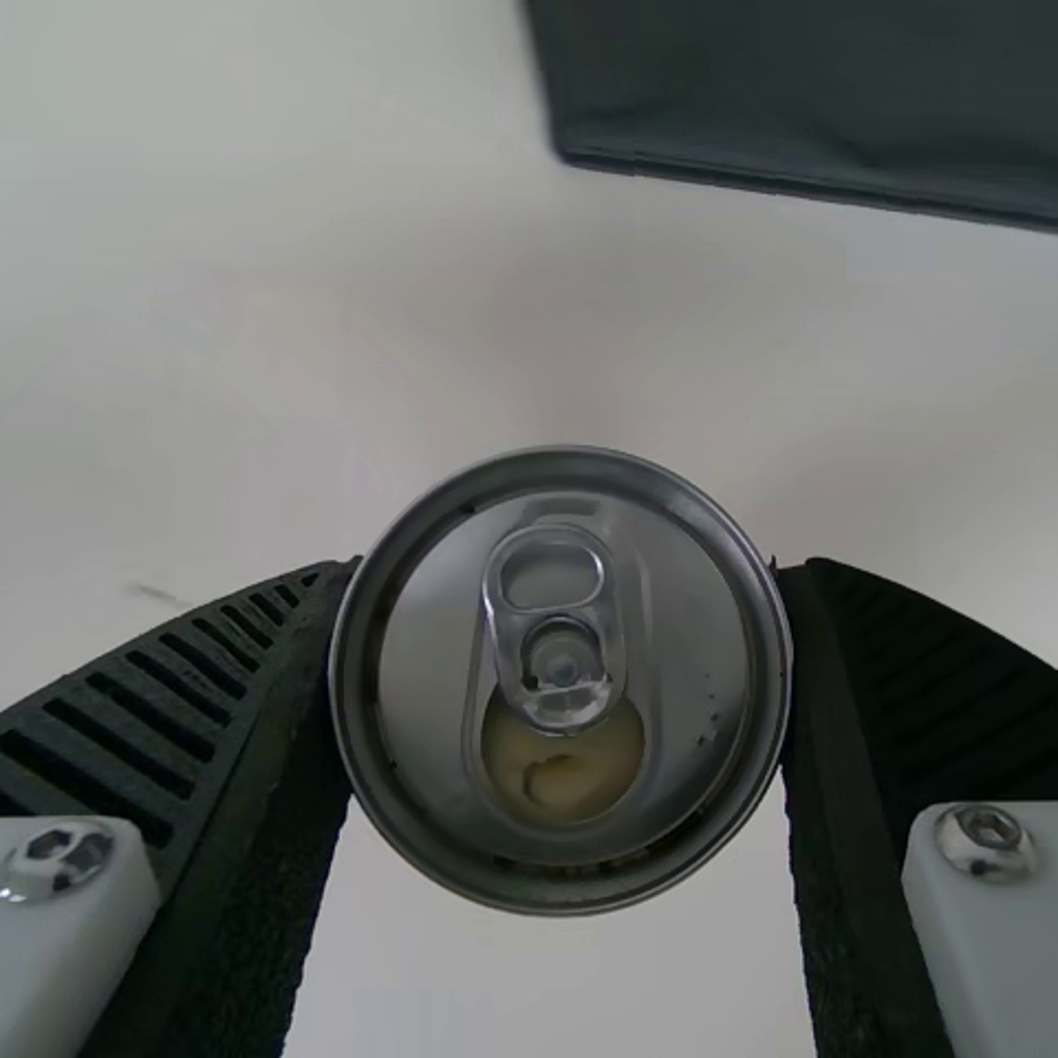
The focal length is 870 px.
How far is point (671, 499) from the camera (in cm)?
10.4
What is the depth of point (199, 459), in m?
0.320
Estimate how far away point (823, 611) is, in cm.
10.1
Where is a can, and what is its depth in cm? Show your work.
Location: (563, 640)
Opposite edges: (560, 448), (560, 913)
Span in the image = 913 - 448 = 465 px
Real span ≈ 5.3 cm
Distance = focal length · real span / span in the image = 870 · 5.3 / 465 = 9.9 cm
